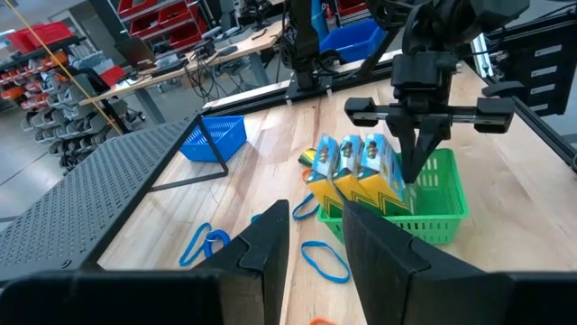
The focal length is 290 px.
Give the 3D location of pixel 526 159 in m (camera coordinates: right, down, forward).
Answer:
(0.304, -0.007, 0.373)

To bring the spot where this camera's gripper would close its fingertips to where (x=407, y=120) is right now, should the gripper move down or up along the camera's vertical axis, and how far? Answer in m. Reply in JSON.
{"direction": "up", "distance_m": 0.071}

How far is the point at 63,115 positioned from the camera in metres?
2.65

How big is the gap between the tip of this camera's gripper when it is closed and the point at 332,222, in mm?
219

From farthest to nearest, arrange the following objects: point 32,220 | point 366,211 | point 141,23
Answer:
point 141,23
point 32,220
point 366,211

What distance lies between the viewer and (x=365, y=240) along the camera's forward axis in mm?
82

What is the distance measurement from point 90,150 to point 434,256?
3422mm

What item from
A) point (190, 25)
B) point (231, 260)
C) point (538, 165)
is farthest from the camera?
point (190, 25)

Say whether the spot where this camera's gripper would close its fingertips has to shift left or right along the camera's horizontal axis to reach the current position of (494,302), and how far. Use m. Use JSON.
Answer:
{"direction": "right", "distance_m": 0.017}

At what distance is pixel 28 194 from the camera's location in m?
3.04

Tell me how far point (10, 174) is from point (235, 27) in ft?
10.80

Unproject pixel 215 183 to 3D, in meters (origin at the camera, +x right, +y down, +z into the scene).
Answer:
(-0.151, 0.037, 0.582)

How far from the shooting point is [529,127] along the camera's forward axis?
418mm

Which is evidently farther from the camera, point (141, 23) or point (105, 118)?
point (141, 23)

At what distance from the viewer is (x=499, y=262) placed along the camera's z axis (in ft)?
0.93

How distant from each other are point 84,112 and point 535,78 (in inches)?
121.98

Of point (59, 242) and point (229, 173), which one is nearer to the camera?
point (59, 242)

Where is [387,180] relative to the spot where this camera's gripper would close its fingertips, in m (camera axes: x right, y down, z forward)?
(0.088, -0.004, 0.188)

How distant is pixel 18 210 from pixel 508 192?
3.85 m

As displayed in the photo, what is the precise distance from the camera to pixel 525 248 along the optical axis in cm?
28.6

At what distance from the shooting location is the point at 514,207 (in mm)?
326

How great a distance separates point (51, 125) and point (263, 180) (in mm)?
3107

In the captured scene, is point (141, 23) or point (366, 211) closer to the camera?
point (366, 211)

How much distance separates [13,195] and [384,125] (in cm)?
410.3

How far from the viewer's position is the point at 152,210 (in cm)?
57.8

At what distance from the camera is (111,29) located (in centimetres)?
454.5

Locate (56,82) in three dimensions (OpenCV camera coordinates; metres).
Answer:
(-1.944, -0.683, 2.394)
